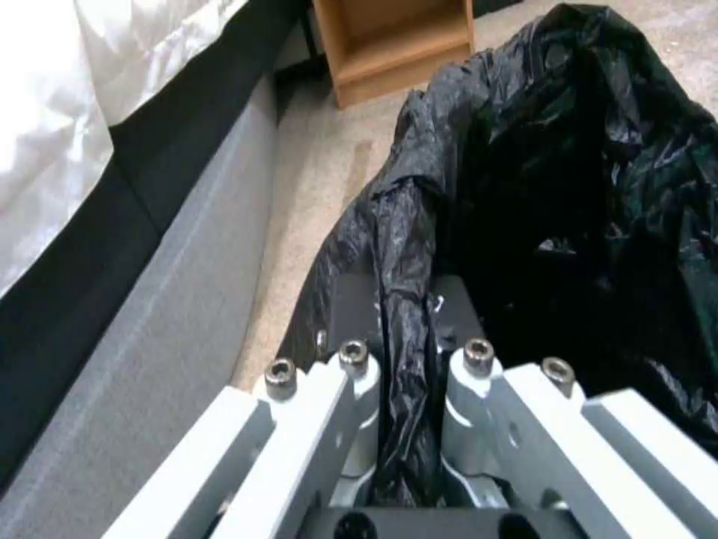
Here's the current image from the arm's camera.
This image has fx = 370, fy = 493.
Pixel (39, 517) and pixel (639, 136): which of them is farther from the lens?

Pixel (39, 517) is deeper.

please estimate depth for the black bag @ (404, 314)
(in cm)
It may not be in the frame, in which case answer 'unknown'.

I'd estimate 11.2 cm.

